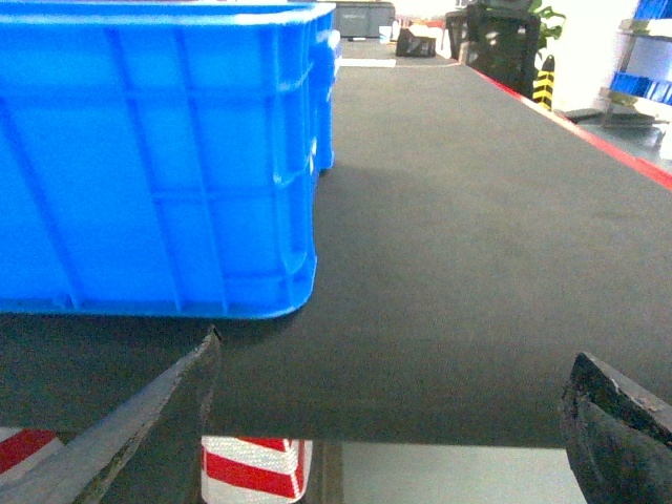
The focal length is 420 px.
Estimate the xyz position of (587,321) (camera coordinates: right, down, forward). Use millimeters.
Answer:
(165, 42, 282)

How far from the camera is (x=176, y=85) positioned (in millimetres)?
194

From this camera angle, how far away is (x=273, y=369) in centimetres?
24.2

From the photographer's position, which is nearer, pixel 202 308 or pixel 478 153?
pixel 202 308

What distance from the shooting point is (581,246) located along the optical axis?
1.218 ft

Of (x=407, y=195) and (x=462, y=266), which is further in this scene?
(x=407, y=195)

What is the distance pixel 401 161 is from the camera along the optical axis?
576 millimetres

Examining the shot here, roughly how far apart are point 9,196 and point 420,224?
0.310 m

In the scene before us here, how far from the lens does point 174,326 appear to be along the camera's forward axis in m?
0.263

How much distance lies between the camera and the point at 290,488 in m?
0.773

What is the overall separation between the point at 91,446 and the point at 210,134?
17.0cm

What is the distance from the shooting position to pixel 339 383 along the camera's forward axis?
24.0 cm

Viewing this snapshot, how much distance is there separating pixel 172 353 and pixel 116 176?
0.336 feet

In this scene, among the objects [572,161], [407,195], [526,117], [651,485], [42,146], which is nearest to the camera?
[651,485]

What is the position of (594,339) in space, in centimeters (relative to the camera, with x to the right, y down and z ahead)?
(16.1, 5.1, 26.8)

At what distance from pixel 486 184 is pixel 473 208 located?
80mm

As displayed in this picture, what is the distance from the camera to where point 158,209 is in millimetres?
225

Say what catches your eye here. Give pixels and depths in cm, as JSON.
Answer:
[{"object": "box", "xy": [159, 159], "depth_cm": 21.1}]
